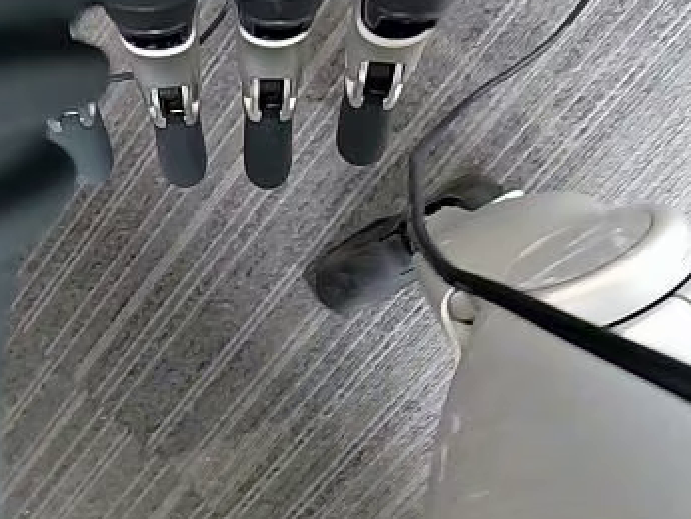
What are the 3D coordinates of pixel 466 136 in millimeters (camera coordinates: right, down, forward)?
(107, -111, 596)

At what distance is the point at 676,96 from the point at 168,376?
0.535m

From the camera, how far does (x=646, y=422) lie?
14.7 cm

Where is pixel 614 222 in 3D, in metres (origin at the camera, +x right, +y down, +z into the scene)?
(0.111, -0.016, 0.290)

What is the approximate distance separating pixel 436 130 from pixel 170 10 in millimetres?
500

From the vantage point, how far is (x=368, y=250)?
1.860ft

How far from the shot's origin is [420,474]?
655mm

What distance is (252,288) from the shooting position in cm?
62.8

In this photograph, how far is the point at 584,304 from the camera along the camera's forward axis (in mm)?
260

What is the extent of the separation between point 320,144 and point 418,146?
0.089 metres

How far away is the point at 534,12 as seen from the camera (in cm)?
57.4

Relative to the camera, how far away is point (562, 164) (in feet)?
1.964

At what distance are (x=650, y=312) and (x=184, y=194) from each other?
0.457m

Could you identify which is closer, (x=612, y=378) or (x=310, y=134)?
(x=612, y=378)

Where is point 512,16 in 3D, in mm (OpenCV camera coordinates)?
(141, -211, 575)

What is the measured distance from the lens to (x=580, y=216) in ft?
1.081

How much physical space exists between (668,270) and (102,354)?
56.1 cm

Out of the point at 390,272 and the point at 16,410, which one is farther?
the point at 16,410

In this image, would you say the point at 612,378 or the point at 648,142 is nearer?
the point at 612,378

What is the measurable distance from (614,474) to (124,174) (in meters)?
0.560

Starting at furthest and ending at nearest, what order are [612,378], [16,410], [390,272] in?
[16,410]
[390,272]
[612,378]

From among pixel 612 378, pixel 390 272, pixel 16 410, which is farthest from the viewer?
pixel 16 410

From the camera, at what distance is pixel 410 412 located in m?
0.642
